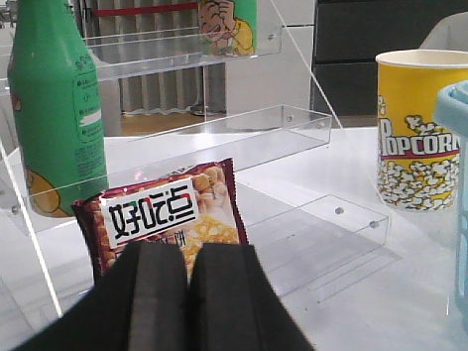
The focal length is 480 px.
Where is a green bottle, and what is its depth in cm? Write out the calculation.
Location: (53, 75)
Edges: (10, 87), (96, 76)
Size in pixels = sqrt((96 - 10)^2 + (87 - 76)^2) = 87 px
Real size: about 6.3 cm
Distance from the camera = focal length * real size / size in pixels = 480 * 6.3 / 87 = 34.8 cm
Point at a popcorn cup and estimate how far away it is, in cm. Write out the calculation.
Location: (418, 150)
Edges: (434, 50), (434, 209)
Size in pixels = 209 - 50 = 159 px
Real size: about 19.4 cm
Distance from the camera = focal length * real size / size in pixels = 480 * 19.4 / 159 = 58.6 cm
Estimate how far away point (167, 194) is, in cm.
37.4
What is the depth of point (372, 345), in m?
0.376
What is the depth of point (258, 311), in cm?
8.7
